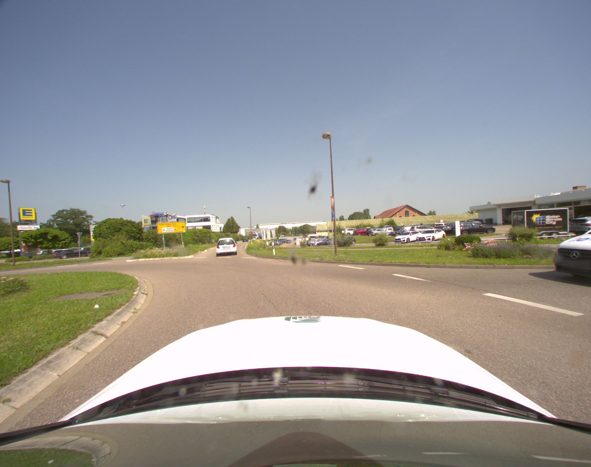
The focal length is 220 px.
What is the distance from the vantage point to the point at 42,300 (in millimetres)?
5414

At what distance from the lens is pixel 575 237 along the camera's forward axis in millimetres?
6281

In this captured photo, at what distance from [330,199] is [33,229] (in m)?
51.5

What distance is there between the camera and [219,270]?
1082cm

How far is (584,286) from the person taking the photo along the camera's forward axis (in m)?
5.21

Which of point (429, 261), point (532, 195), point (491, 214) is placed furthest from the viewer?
point (491, 214)

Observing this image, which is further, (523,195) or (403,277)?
(523,195)

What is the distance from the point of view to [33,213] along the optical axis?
3655cm

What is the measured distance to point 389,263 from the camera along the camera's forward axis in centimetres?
982

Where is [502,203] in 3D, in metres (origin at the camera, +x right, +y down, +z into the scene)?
(38.57, -5.45, 42.03)

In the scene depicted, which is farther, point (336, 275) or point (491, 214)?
point (491, 214)

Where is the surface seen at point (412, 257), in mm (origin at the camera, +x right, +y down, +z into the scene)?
(5771, 1258, 11309)

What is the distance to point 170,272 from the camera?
10791 mm

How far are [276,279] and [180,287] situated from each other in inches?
122

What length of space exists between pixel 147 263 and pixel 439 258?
19445 mm

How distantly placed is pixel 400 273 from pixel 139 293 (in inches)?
324

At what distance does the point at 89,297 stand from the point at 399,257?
40.5ft

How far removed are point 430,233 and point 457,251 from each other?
1594 centimetres

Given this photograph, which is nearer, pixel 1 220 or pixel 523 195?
pixel 523 195

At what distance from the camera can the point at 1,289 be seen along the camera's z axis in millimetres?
6139

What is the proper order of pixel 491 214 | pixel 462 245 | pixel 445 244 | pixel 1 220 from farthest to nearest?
pixel 1 220 > pixel 491 214 > pixel 445 244 > pixel 462 245

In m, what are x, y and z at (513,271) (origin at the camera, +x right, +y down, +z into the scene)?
(6.95, 1.27, 7.20)

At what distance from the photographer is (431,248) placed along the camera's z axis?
16.0m
